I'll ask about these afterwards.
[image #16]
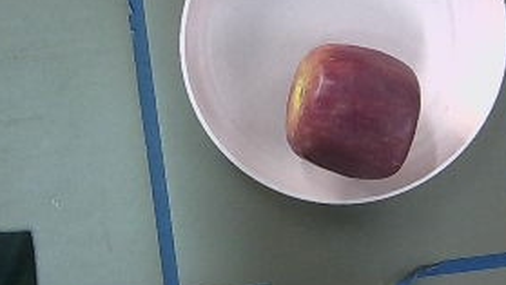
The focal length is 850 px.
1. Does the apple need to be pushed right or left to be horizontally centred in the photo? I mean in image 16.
left
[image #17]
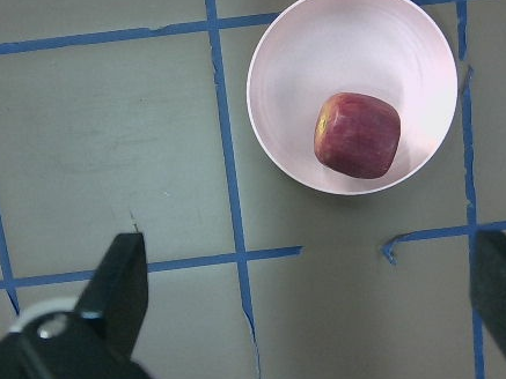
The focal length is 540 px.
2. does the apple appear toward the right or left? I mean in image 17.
right
